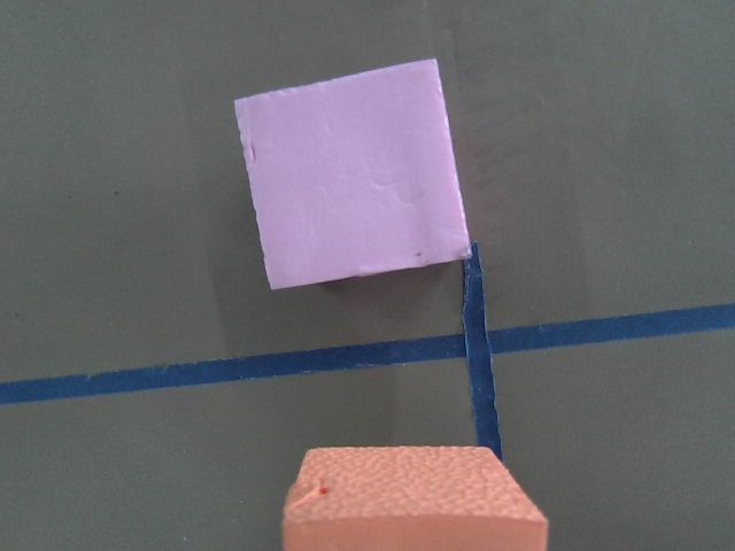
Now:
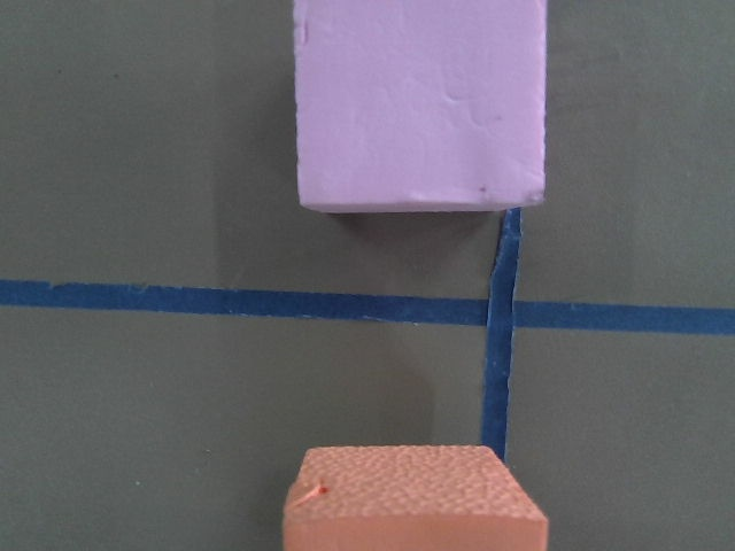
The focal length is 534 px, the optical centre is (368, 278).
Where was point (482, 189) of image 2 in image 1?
[418, 255]
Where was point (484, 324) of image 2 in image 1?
[463, 355]
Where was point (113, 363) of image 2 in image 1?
[149, 436]
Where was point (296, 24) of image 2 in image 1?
[245, 147]
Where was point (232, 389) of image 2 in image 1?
[253, 445]
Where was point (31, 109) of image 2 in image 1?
[53, 233]
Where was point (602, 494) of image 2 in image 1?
[599, 495]
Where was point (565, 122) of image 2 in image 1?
[504, 167]
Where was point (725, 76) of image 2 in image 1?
[641, 102]
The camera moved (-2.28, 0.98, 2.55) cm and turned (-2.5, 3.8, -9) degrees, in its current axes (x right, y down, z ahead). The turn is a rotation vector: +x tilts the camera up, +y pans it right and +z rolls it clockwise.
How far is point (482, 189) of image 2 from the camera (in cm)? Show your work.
In image 1: (418, 255)
Lens distortion: small
Without the rotation = (418, 255) rotated by (2.5, -3.8, 9) degrees = (387, 237)
Shift in x = 387 - 482 = -95 px
Pixels from centre = 387 - 368 = 19 px
Depth = (focal length * move right - pixels from centre * move ahead) / shift = (534 * (-2.28) - 19 * 2.55) / (-95) = (-1217.52 - 48.45) / (-95) = -1265.97 / (-95) = 13.3 cm
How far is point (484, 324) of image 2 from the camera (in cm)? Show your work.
In image 1: (463, 355)
Lens distortion: small
Without the rotation = (463, 355) rotated by (2.5, -3.8, 9) degrees = (415, 342)
Shift in x = 415 - 484 = -69 px
Pixels from centre = 415 - 368 = 47 px
Depth = (focal length * move right - pixels from centre * move ahead) / shift = (534 * (-2.28) - 47 * 2.55) / (-69) = (-1217.52 - 119.85) / (-69) = -1337.37 / (-69) = 19.4 cm
